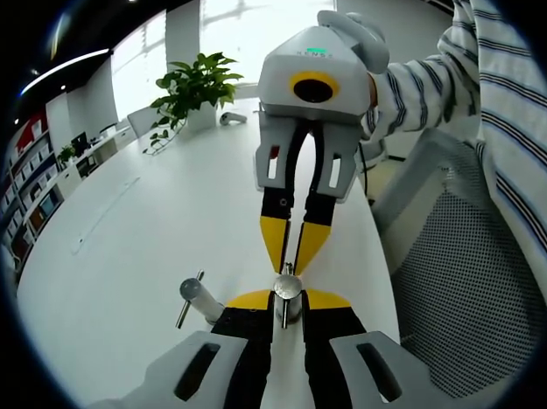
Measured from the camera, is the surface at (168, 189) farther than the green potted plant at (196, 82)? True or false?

false

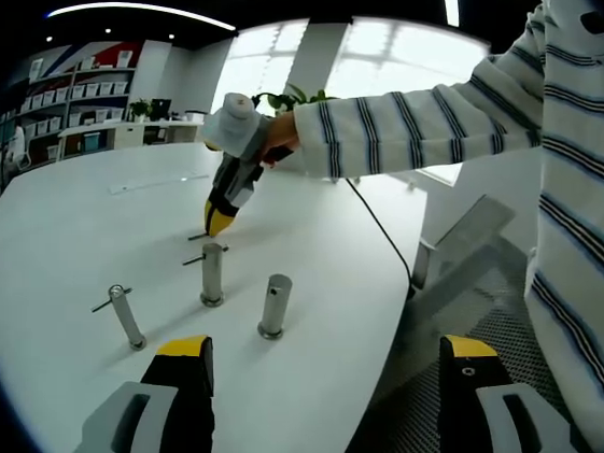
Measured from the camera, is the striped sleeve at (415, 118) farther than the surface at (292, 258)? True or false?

false

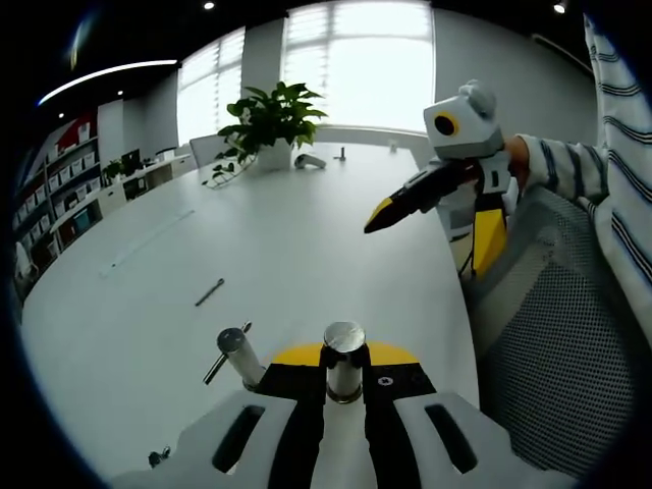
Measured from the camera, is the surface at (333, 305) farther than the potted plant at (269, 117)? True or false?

false

